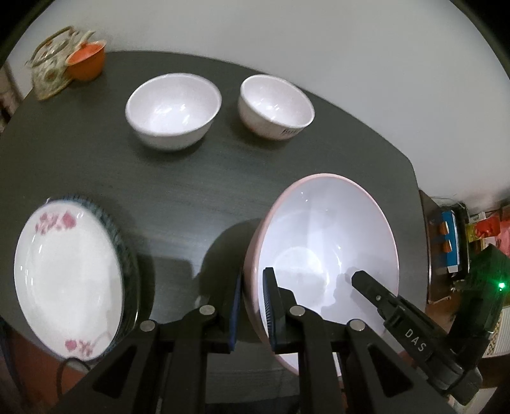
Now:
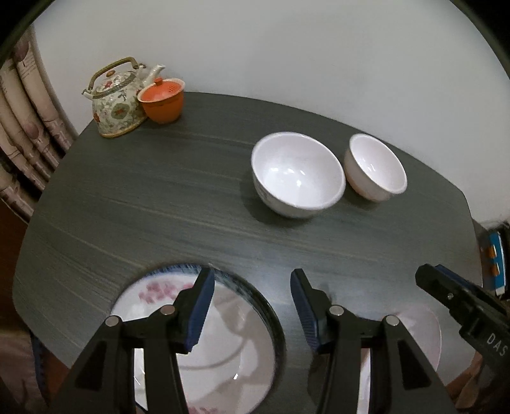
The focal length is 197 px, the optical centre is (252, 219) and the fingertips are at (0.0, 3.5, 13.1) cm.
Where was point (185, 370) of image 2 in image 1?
[64, 297]
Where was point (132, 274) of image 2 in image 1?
[29, 210]
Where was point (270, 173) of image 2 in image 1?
[149, 110]
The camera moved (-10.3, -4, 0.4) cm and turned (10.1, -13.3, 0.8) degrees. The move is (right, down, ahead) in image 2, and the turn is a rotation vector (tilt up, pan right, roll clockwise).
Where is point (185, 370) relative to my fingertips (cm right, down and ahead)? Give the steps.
Match in image 1: (64, 297)
Lens distortion: too large to triangulate
Estimated depth ≈ 15.4 cm
Right of the camera ≈ -7.1 cm
Down from the camera ≈ 16.1 cm
From the fingertips = (right, down, depth) - fingertips = (-7.1, 16.1, 15.4) - (0.0, 3.5, 13.1) = (-7.1, 12.6, 2.3) cm
If I closed now, would that point be between the fingertips? no
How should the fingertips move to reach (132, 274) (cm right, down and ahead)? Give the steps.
Match in image 1: (29, 210)
Lens distortion: too large to triangulate
Estimated depth ≈ 20.0 cm
Right of the camera ≈ -14.6 cm
Down from the camera ≈ 6.7 cm
From the fingertips = (right, down, depth) - fingertips = (-14.6, 6.7, 20.0) - (0.0, 3.5, 13.1) = (-14.6, 3.2, 6.9) cm
If I closed now, would that point be between the fingertips? no
